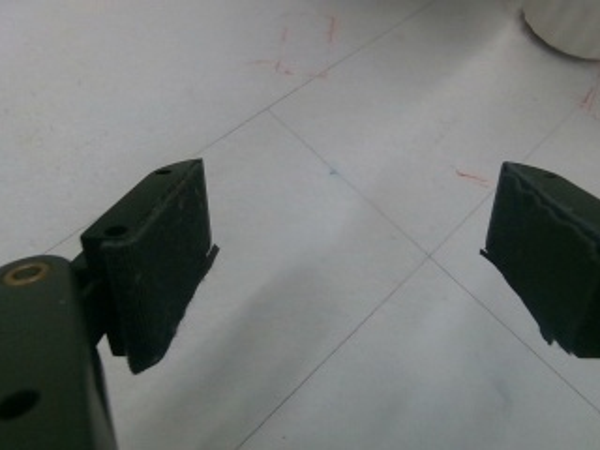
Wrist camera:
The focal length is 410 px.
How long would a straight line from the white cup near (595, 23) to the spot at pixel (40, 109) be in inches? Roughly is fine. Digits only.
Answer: 10
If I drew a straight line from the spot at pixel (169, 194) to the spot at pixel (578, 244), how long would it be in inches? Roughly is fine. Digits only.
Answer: 3
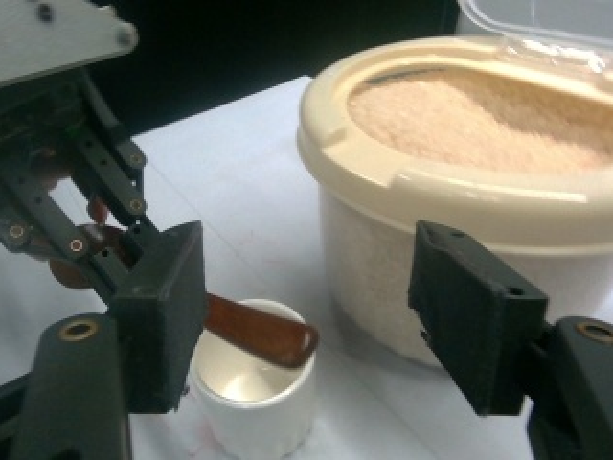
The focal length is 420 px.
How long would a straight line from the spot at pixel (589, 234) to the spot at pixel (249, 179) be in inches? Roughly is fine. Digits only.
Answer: 13
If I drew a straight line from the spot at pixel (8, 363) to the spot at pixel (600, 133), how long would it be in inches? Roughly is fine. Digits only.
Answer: 16
